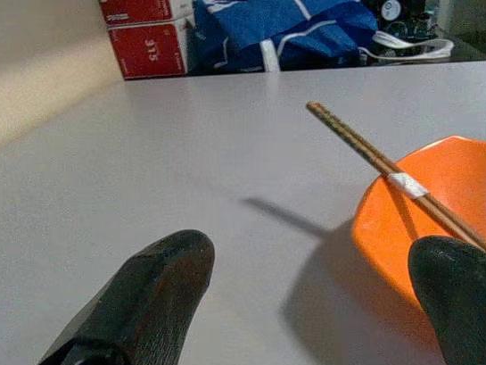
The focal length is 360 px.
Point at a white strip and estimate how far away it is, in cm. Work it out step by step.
Position in the image: (400, 180)
Edge pixels: (393, 173), (422, 195)
Span in pixels = √((422 - 393)² + (195 - 173)²) = 36 px
Physical span ≈ 2.3 cm
Distance = focal length · physical span / span in pixels = 360 · 2.3 / 36 = 23.0 cm
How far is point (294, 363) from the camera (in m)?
0.201
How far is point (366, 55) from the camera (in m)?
0.762
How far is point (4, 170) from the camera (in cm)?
44.8
